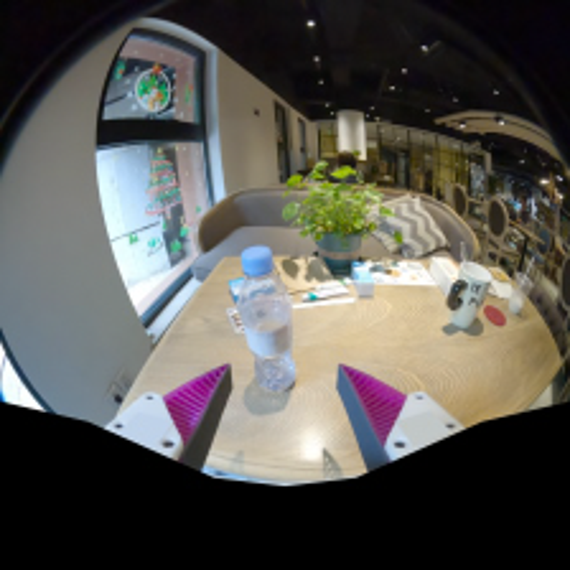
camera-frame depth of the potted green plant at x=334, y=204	53.7 centimeters.
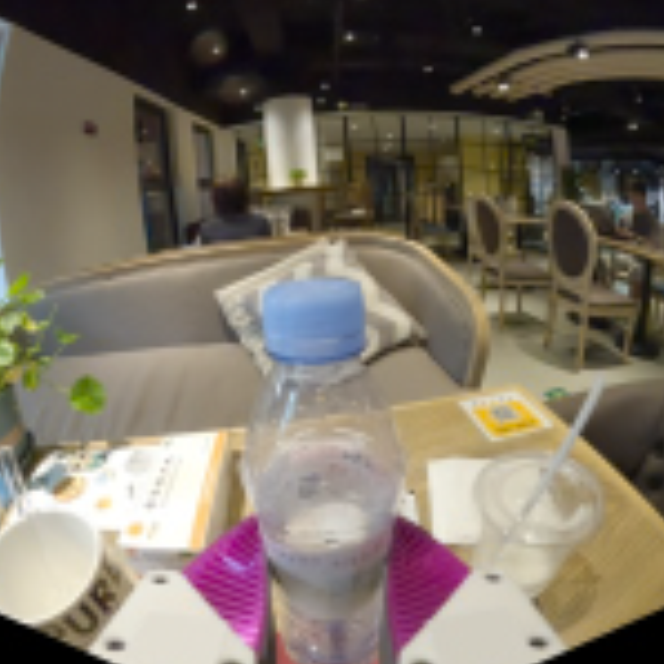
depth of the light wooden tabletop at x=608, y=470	33.2 centimeters.
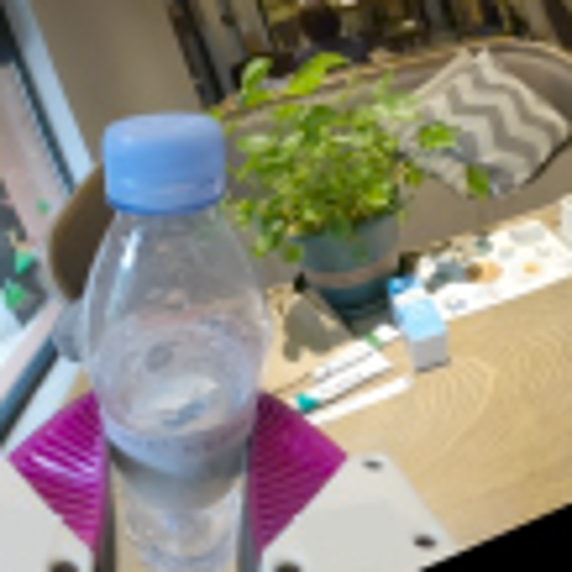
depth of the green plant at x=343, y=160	45.9 centimeters.
